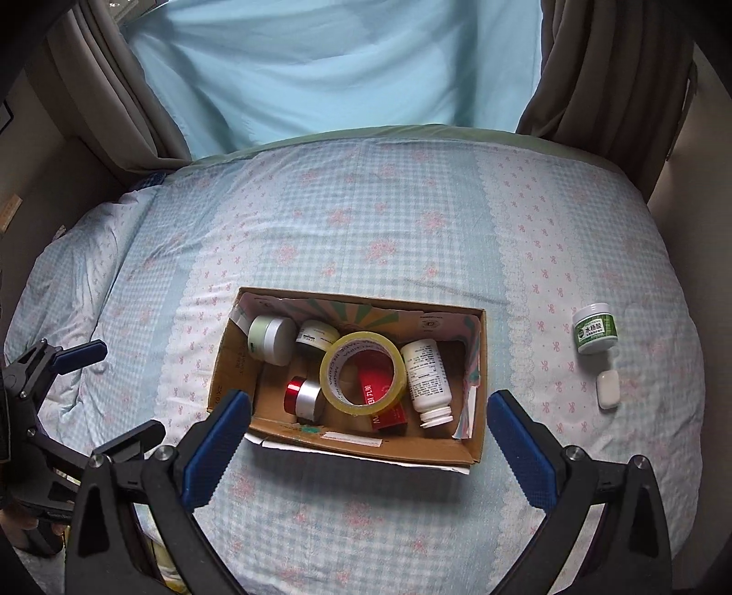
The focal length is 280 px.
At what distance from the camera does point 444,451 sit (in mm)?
262

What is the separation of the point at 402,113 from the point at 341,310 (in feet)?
2.525

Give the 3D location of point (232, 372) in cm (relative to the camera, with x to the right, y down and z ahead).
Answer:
(-17.7, 7.8, 33.7)

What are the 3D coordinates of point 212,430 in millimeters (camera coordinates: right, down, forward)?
(-52, 39, 79)

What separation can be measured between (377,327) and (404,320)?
0.154 feet

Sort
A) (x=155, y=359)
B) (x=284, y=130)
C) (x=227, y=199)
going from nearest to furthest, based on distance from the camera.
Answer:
(x=155, y=359), (x=227, y=199), (x=284, y=130)

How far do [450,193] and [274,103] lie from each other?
2.354ft

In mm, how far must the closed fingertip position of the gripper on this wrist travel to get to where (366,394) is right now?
211

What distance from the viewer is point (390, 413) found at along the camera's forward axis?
31.5 centimetres

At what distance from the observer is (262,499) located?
0.320 m

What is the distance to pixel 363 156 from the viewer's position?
557 mm

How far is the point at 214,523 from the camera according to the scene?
0.998 feet

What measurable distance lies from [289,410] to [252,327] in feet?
0.396

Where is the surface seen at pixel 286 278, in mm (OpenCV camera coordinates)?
(-136, -60, 462)

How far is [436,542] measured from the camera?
0.266m

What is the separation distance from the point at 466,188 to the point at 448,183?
0.039m

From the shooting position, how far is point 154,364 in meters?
0.439

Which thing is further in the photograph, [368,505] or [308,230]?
[308,230]

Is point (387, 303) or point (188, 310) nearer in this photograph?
point (387, 303)

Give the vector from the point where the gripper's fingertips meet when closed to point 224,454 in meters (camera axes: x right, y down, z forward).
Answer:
(-0.051, 0.013, -0.048)

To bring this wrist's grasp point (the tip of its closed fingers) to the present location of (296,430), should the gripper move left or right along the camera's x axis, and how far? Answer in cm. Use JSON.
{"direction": "left", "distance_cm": 8.0}

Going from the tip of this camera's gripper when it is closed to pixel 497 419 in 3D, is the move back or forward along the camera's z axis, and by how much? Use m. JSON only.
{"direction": "back", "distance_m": 0.032}

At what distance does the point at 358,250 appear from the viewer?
0.460 metres

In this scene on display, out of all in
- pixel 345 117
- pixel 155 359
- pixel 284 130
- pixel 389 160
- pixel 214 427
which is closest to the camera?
pixel 214 427

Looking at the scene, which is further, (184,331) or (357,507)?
(184,331)

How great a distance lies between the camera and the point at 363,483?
319 millimetres

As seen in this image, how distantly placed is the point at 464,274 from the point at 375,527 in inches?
15.20
